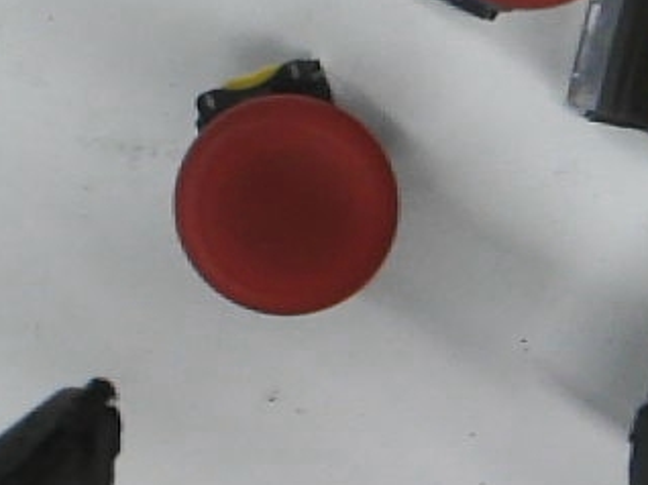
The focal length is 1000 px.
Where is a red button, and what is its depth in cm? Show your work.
Position in the image: (288, 192)
Endpoints: (194, 143), (378, 266)
Apparent size = sqrt((378 - 194)^2 + (266 - 143)^2) = 221 px
True size ≈ 3.8 cm
Depth = focal length * true size / apparent size = 1000 * 3.8 / 221 = 17.2 cm
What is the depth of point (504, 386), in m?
0.263
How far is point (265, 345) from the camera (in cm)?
25.5
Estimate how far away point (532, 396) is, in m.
0.265
